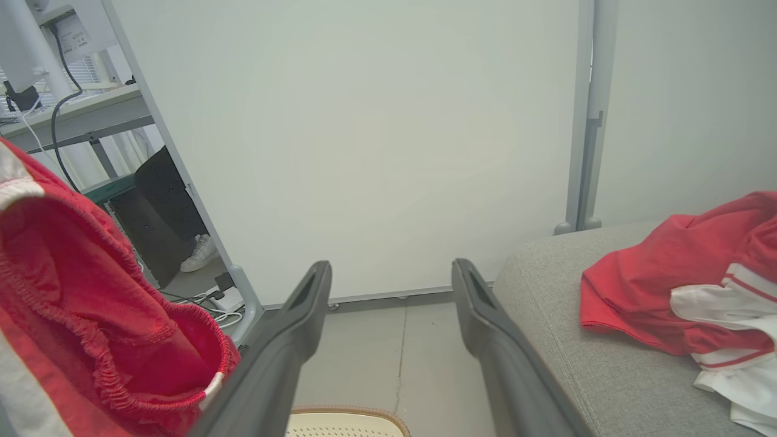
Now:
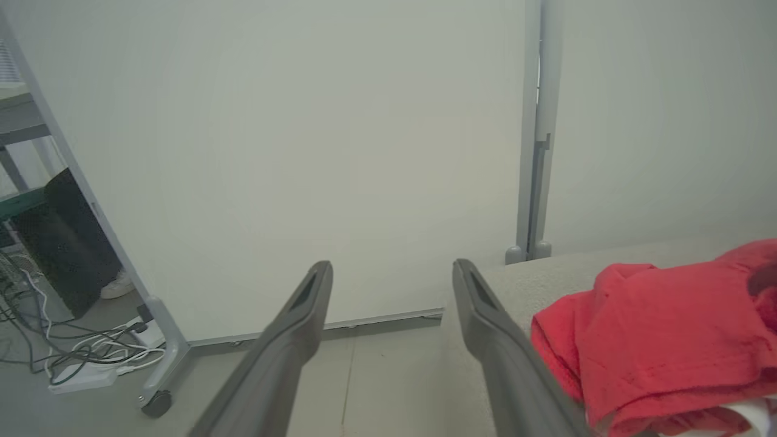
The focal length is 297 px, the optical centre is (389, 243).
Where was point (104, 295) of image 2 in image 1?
[183, 268]
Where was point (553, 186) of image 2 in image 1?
[605, 162]
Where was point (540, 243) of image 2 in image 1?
[590, 219]
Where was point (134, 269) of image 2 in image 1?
[220, 241]
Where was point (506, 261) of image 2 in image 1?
[554, 234]
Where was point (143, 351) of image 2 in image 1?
[223, 314]
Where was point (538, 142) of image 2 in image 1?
[590, 119]
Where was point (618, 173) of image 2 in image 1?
[674, 149]
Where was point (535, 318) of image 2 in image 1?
[583, 273]
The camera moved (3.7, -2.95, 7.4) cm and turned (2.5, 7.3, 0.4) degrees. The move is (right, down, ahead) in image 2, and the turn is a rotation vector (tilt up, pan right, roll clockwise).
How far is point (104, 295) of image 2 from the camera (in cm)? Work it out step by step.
Same point in image 1: (183, 268)
Lens distortion: too large to triangulate
Depth by eye: about 133.3 cm
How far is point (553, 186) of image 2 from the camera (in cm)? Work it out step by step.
Same point in image 1: (605, 162)
Lens distortion: small
Without the rotation = (605, 162) rotated by (-2.5, -7.3, -0.4) degrees = (549, 180)
Shift in y = 180 - 186 = -6 px, too small to triangulate
Depth by eye: about 70.4 cm
